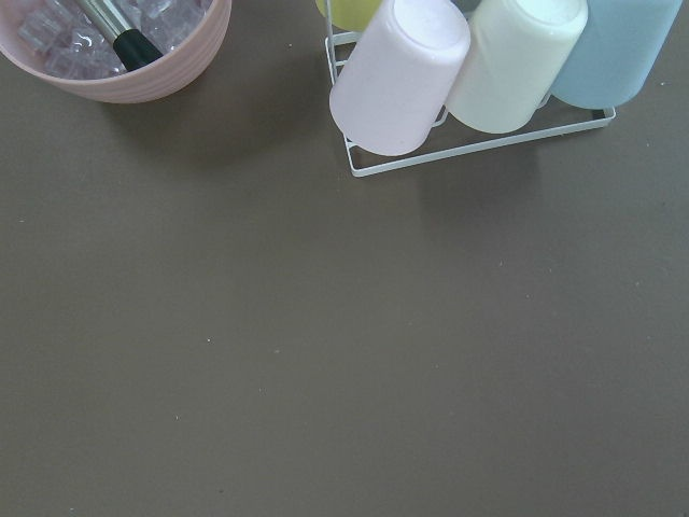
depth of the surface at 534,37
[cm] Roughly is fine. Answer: 28cm
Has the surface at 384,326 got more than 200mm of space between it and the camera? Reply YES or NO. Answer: YES
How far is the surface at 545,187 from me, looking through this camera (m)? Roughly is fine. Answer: 0.42m
